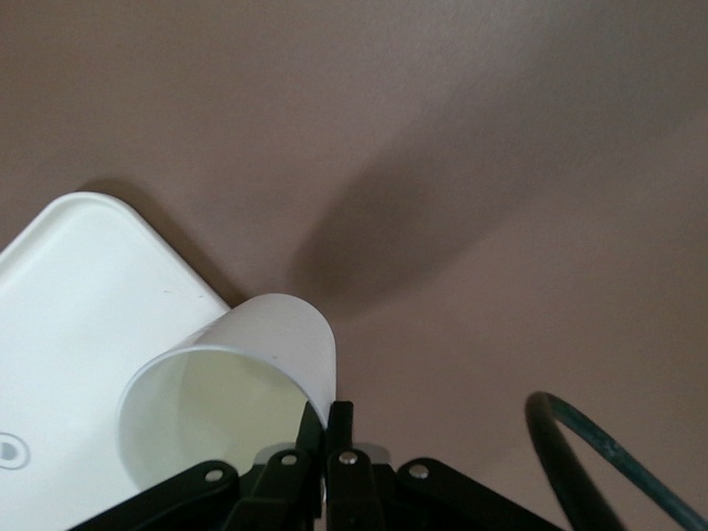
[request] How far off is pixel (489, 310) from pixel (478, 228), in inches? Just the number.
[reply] 2.1
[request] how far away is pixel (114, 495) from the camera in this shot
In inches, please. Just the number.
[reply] 12.3
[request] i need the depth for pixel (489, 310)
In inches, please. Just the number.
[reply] 10.5
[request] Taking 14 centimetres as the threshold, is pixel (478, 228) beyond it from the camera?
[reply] yes
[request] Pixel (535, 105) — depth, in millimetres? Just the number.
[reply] 230
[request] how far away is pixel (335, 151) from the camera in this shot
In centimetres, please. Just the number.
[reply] 23.9
